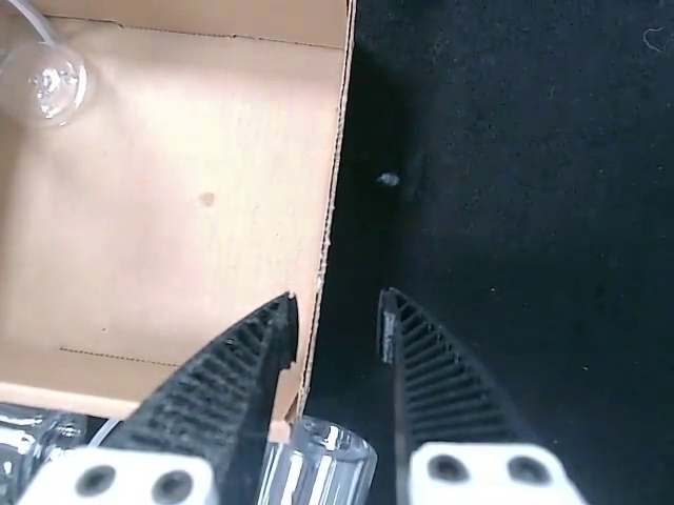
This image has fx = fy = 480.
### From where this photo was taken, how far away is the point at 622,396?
The picture puts the point at 622,396 at a depth of 0.181 m.

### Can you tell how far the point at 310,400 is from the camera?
The camera sees the point at 310,400 at a depth of 0.184 m.

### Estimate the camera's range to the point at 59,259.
The camera sees the point at 59,259 at a depth of 0.192 m.

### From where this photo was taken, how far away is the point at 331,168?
The picture puts the point at 331,168 at a depth of 0.190 m.

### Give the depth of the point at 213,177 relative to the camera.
The camera sees the point at 213,177 at a depth of 0.192 m.

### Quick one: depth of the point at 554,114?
From the viewpoint of this photo, the point at 554,114 is 0.193 m away.

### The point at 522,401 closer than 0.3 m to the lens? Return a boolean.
True

